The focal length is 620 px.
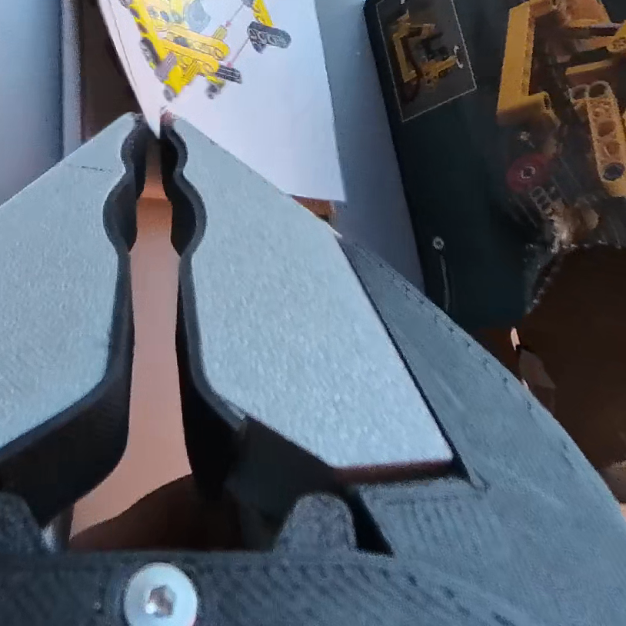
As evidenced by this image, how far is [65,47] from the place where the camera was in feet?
0.503

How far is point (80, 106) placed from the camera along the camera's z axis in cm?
15.6

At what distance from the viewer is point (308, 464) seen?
0.234 feet

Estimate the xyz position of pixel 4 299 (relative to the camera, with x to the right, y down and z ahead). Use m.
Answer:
(-0.041, -0.002, 0.078)

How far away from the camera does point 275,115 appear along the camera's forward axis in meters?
0.200

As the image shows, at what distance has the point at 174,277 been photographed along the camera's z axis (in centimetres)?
17.4

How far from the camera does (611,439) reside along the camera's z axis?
22.5cm

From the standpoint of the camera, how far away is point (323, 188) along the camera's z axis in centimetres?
21.2

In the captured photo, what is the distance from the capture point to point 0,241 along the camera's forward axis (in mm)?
86

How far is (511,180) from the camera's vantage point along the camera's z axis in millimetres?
222
